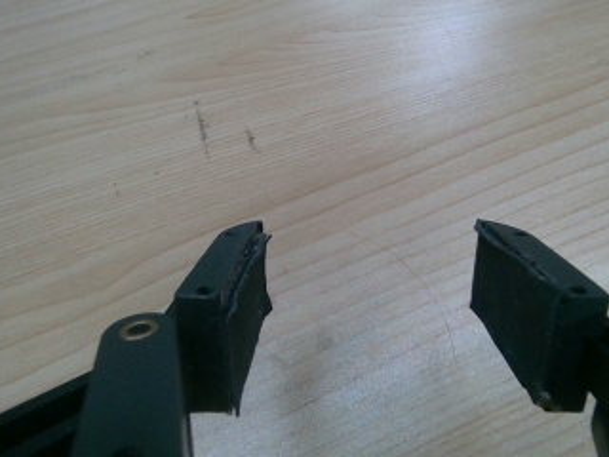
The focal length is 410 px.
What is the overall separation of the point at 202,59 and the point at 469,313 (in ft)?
0.636

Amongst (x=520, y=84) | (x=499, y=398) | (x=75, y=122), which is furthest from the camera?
(x=75, y=122)

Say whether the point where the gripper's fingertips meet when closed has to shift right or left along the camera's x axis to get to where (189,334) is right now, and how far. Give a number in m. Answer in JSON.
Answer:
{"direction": "left", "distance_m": 0.035}

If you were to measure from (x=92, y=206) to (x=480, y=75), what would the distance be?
0.634 ft

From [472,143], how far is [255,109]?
10.5 centimetres

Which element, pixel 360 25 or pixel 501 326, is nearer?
pixel 501 326

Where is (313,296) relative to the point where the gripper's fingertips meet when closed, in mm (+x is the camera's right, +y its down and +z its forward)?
(-13, 17, 37)

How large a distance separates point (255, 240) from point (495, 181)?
0.115 meters

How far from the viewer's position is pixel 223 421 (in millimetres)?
131

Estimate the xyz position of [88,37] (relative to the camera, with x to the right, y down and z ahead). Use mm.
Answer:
(-134, -119, 263)

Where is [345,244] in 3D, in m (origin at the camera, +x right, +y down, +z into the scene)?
(0.016, 0.006, 0.159)

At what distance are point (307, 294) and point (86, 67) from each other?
0.649 feet

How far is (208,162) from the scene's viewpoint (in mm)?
192

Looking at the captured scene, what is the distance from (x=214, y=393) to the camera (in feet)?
0.239

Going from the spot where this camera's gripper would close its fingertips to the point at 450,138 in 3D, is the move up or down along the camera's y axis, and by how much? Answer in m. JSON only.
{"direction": "up", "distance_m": 0.048}

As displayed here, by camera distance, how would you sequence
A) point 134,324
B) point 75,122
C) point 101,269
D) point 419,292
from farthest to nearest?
point 75,122
point 101,269
point 419,292
point 134,324

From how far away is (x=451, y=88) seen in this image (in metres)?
0.197

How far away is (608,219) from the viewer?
149mm

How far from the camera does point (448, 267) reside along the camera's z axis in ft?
0.486

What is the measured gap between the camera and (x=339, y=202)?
0.558ft

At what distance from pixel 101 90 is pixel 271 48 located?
0.315 feet

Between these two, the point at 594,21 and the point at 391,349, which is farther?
the point at 594,21

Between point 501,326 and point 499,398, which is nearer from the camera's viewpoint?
point 501,326

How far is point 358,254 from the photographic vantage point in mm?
156

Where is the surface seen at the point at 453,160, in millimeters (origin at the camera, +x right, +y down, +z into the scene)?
(64, -29, 174)

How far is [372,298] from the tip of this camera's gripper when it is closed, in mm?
38

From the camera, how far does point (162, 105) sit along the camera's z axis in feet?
0.716
